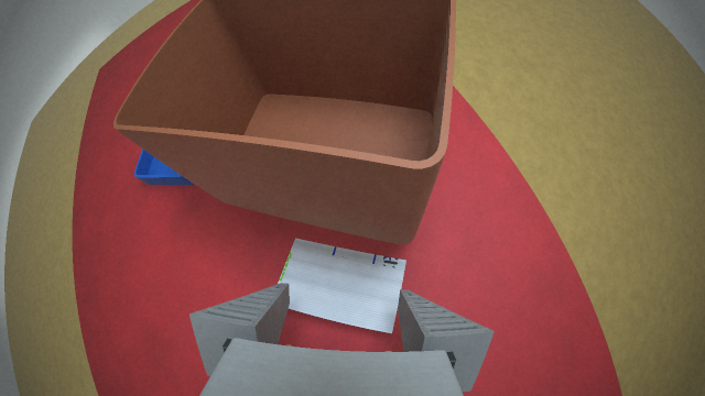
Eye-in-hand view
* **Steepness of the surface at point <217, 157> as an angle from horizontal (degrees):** 90
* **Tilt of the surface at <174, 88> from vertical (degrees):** 0
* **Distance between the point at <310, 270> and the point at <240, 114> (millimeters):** 159
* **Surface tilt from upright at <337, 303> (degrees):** 72
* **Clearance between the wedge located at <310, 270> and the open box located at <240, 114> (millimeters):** 11
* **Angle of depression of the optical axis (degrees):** 69
